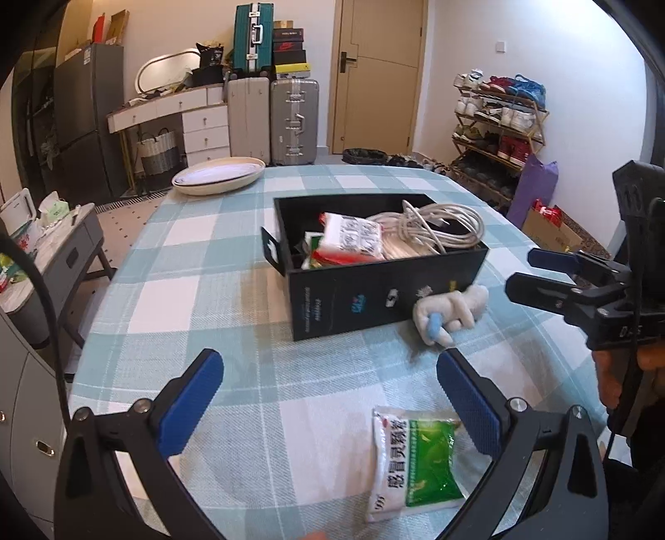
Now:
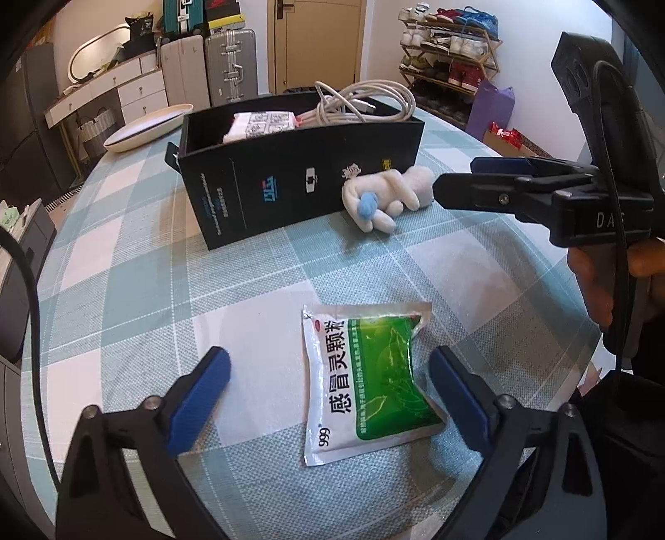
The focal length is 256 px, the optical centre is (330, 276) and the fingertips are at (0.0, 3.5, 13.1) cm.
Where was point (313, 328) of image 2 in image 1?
[381, 425]
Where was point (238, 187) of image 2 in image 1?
[334, 300]
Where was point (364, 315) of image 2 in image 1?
[421, 418]
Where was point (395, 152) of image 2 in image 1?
[461, 273]
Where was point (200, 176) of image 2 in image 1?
[305, 288]
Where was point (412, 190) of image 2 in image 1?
[470, 309]
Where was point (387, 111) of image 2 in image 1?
[458, 229]
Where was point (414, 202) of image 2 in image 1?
[470, 322]
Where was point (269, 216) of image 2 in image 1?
[352, 322]
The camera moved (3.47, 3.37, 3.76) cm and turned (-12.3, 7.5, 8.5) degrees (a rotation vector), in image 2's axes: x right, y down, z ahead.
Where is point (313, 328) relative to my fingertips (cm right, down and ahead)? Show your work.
Same point in image 1: (381, 425)
Lens distortion: too large to triangulate
Depth by eye ≈ 13.3 cm
Right of the camera = (x - centre x) · depth / focal length = (313 - 330) · 13.3 / 256 = -0.9 cm
Down from the camera = (y - centre y) · depth / focal length = (328 - 276) · 13.3 / 256 = 2.7 cm
Offset = (right, down, depth) - fingertips = (-0.9, 2.7, 13.3) - (0.0, 3.5, 13.1) = (-0.9, -0.8, 0.2) cm
Would the fingertips close on that exact spot? yes
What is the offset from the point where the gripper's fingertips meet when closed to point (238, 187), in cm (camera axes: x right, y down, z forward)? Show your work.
Same point in image 1: (334, 300)
Lens distortion: too large to triangulate
Depth by eye ≈ 14.2 cm
Right of the camera ≈ -5.6 cm
Down from the camera ≈ -5.4 cm
Offset = (right, down, depth) - fingertips = (-5.6, -5.4, 14.2) - (0.0, 3.5, 13.1) = (-5.6, -8.9, 1.1) cm
Would the fingertips close on that exact spot? no
